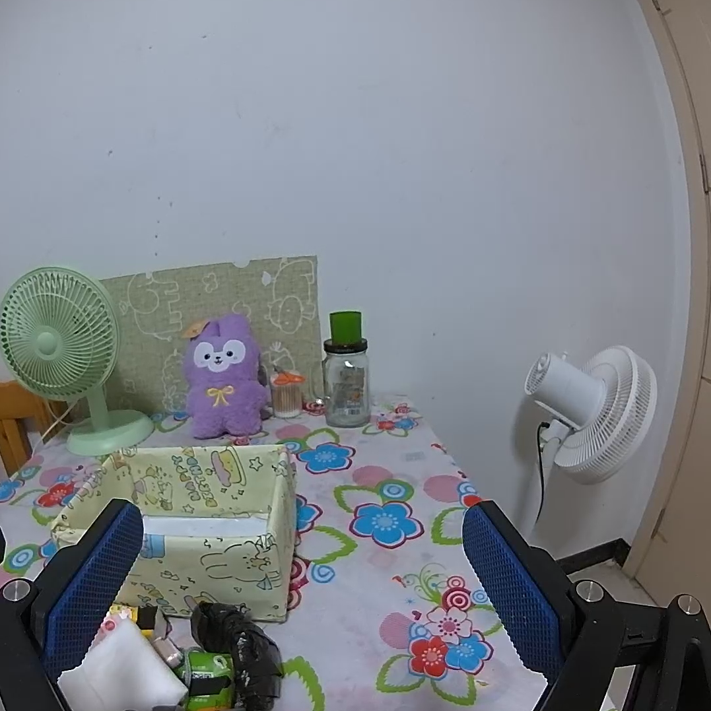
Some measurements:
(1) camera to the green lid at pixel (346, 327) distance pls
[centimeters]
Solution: 63.0
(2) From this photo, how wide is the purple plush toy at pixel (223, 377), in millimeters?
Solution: 132
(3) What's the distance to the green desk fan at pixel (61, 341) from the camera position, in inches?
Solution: 20.4
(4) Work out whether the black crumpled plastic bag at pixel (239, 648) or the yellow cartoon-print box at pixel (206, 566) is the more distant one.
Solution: yellow cartoon-print box
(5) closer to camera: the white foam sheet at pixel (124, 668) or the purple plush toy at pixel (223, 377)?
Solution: white foam sheet
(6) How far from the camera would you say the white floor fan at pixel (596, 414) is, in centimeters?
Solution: 61.9
